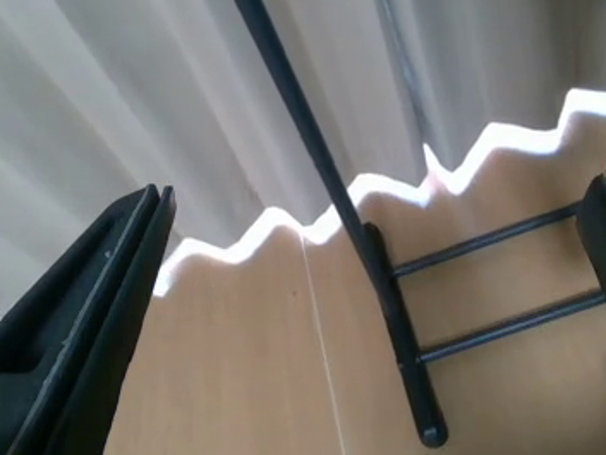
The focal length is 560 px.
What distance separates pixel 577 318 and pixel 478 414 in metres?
0.190

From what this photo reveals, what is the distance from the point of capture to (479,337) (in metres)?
0.754

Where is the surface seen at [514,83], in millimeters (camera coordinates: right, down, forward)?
(325, -223, 832)

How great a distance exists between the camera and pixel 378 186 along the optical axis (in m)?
0.953

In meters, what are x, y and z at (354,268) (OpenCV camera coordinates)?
(0.084, 0.065, 0.897)

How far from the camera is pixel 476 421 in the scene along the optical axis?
0.706 metres

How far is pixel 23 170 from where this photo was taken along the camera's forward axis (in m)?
0.804

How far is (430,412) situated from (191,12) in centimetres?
56.8

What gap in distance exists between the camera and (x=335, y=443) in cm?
75.7

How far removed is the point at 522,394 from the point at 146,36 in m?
0.653

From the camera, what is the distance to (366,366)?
2.619ft

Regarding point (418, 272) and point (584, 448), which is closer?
point (584, 448)

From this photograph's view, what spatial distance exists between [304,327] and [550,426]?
0.375 meters

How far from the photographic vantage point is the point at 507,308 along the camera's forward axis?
770 mm

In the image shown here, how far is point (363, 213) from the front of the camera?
953mm

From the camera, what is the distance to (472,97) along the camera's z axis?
83.8 cm

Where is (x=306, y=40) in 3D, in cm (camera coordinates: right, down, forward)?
(0.5, -24.7, 72.7)

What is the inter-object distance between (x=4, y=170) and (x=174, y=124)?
0.249m

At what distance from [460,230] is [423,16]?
13.30 inches

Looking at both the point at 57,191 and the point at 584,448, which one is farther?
the point at 57,191
